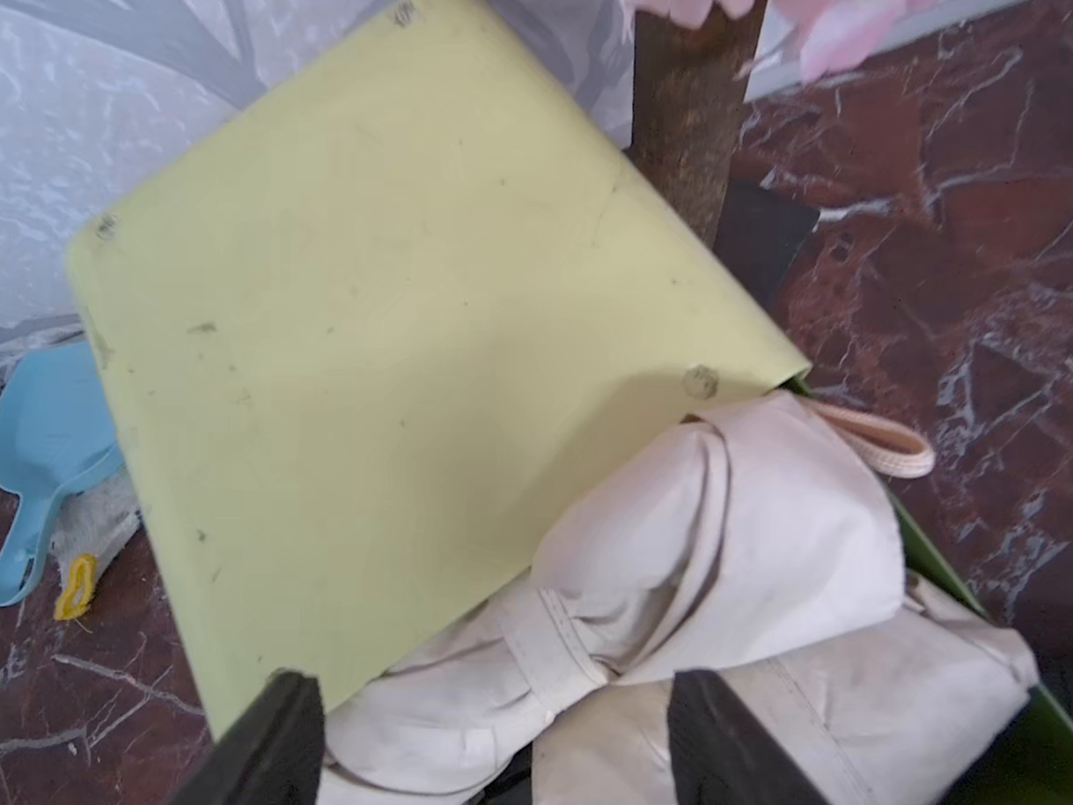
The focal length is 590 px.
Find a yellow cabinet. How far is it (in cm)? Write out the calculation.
Pixel: (382, 297)
Opposite edges: (144, 510), (632, 165)
Apparent size = √((632 − 144)² + (510 − 165)²) = 598 px
True size ≈ 18.3 cm
Distance from the camera = focal length × true size / apparent size = 590 × 18.3 / 598 = 18.1 cm
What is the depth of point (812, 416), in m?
0.152
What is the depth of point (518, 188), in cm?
18.9
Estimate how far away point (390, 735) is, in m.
0.154
